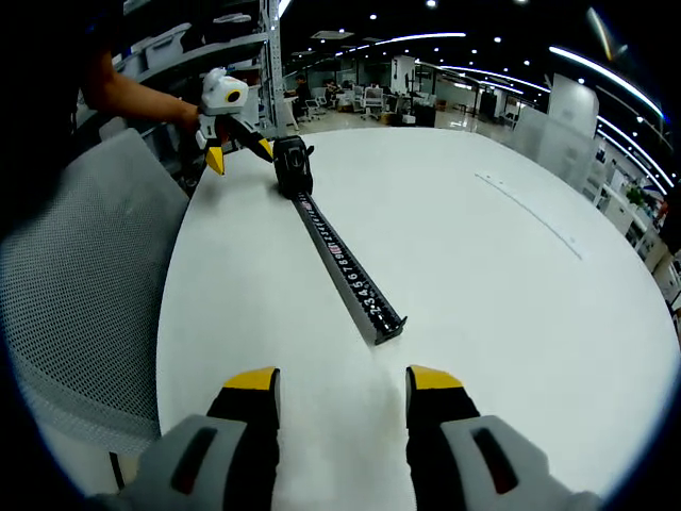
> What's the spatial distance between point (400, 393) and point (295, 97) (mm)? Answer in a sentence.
The distance of point (400, 393) from point (295, 97) is about 4961 mm.
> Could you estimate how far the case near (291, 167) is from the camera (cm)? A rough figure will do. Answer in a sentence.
The range from the camera to the case near (291, 167) is 29 cm.
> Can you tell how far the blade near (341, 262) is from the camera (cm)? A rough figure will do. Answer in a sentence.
Looking through the camera, the blade near (341, 262) is about 21 cm away.
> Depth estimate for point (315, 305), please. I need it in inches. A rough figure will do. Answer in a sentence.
In this image, the depth of point (315, 305) is roughly 7 in.
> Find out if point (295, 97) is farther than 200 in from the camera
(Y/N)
N
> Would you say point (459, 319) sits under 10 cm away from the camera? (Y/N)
N
